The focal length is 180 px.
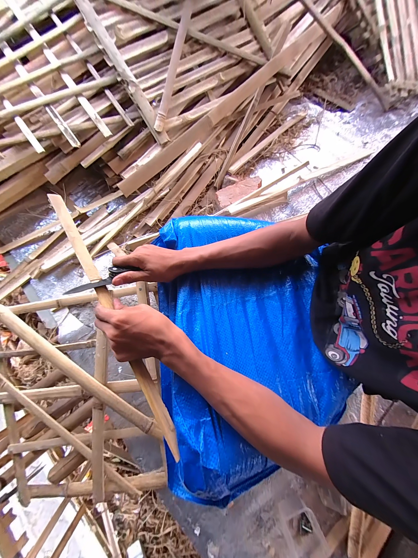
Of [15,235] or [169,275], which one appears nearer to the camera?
[169,275]

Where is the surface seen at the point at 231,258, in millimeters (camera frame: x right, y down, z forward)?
(47, -40, 372)

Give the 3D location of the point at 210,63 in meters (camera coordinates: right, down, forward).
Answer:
(0.003, -0.657, 0.561)

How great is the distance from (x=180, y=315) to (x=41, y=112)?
0.735 metres

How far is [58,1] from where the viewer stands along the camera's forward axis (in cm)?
55.1

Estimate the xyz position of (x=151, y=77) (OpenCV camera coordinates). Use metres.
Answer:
(-0.170, -0.587, 0.536)

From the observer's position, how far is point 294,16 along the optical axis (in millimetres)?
625

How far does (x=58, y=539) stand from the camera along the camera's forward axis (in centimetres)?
137.8

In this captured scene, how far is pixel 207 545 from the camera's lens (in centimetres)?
42.6

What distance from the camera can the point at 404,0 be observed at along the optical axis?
1.941ft

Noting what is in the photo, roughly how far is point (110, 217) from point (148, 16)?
0.581 metres

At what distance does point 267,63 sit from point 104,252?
0.762 metres

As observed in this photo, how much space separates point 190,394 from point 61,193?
783mm

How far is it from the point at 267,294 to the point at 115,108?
690 millimetres

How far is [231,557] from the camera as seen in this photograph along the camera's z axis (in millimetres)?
425

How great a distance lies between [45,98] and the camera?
503 millimetres

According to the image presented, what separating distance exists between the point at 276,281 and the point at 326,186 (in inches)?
16.92

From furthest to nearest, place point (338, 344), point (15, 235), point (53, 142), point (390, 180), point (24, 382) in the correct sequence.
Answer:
point (24, 382)
point (15, 235)
point (53, 142)
point (338, 344)
point (390, 180)

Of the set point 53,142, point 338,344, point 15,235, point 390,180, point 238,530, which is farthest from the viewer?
point 15,235

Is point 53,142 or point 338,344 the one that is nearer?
point 338,344

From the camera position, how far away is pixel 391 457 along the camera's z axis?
185mm

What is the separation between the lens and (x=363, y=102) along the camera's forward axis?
2.179ft

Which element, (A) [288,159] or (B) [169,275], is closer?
(B) [169,275]
